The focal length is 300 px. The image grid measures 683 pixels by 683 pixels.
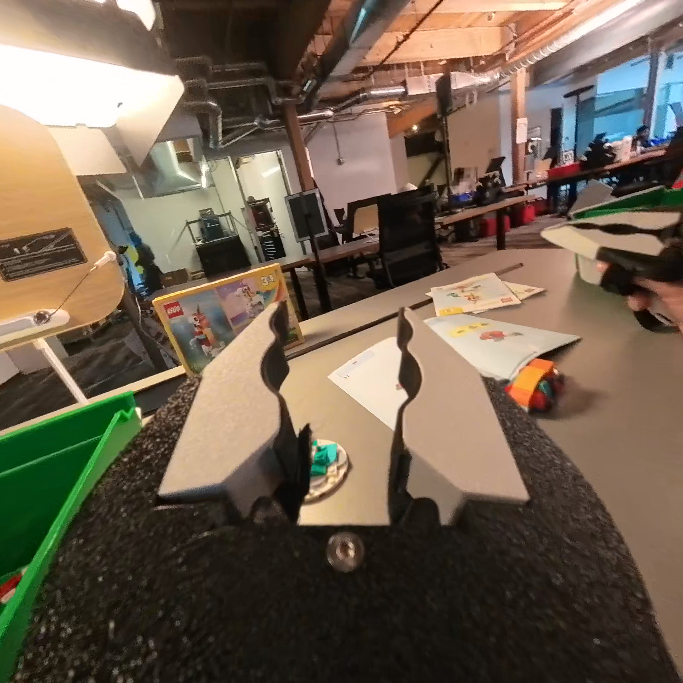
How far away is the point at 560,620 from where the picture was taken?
0.140 ft

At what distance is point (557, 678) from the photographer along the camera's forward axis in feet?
0.125

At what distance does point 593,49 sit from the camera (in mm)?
4835

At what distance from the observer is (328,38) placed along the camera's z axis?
4.260 m

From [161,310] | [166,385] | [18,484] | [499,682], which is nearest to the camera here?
[499,682]

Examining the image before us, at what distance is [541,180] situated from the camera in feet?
15.736

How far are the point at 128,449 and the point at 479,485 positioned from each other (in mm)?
78

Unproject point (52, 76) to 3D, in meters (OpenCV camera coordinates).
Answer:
(-0.329, -0.303, 0.345)

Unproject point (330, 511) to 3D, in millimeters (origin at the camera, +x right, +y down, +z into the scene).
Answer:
(-8, 121, 217)

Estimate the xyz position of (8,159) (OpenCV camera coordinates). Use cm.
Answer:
(-33.7, -18.4, 30.7)

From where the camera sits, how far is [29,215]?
0.312m

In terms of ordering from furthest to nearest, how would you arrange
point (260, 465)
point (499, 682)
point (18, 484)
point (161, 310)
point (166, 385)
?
1. point (166, 385)
2. point (161, 310)
3. point (18, 484)
4. point (260, 465)
5. point (499, 682)

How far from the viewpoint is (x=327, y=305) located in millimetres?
2617

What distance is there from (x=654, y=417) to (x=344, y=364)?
305 millimetres

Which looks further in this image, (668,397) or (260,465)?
(668,397)

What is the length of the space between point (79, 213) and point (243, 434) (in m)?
0.401

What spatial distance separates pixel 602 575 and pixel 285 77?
18.432 ft

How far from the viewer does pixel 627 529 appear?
164 millimetres

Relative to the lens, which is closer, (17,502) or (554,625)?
(554,625)

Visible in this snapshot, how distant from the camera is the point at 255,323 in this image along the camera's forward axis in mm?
116

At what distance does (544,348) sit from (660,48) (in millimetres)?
7764

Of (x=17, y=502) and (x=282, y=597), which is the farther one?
(x=17, y=502)

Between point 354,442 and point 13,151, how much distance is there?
0.450m
